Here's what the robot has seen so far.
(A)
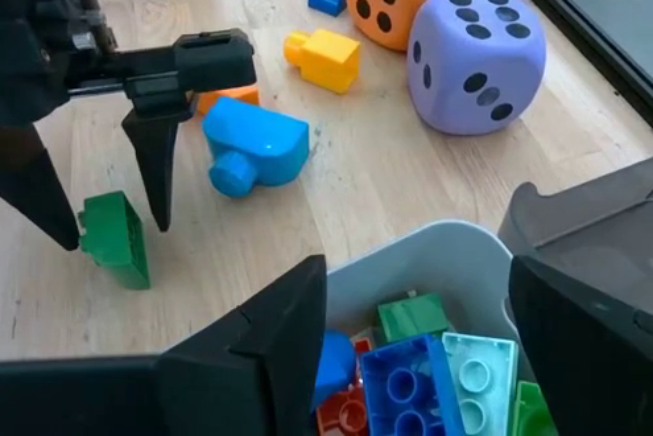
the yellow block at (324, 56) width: 4 cm
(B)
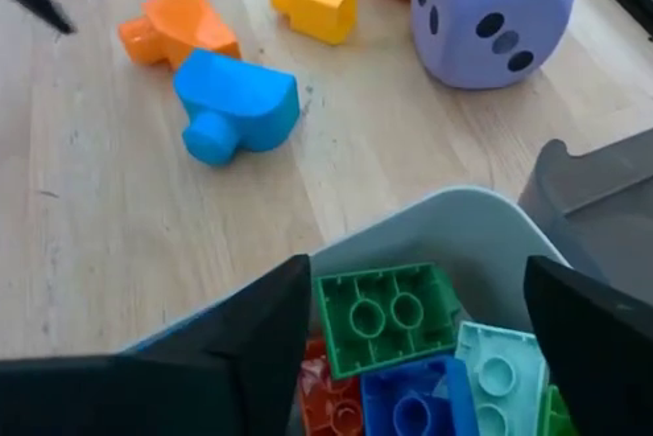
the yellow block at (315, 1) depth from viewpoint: 28 cm
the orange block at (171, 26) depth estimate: 25 cm
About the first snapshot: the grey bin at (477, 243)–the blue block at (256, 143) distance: 15 cm
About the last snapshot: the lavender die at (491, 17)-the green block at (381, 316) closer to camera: The green block
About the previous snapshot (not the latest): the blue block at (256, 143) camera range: 26 cm
